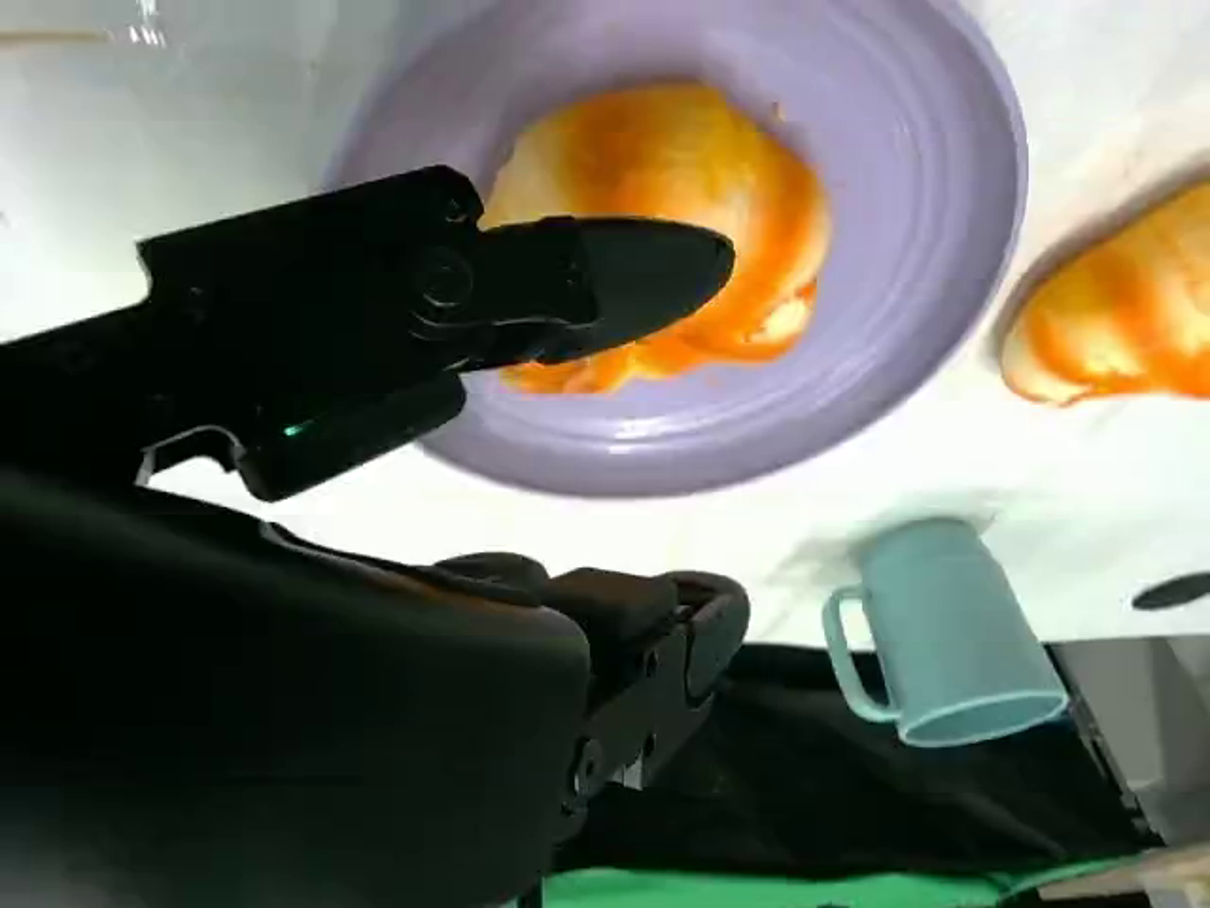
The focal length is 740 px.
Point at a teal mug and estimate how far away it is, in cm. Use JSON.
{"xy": [968, 672], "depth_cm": 34.0}
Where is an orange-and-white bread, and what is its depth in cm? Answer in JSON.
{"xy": [1116, 322], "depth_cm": 22.9}
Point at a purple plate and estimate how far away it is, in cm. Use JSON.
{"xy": [893, 93], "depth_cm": 18.5}
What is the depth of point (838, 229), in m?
0.222
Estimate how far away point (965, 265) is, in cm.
22.1
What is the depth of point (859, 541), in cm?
39.0
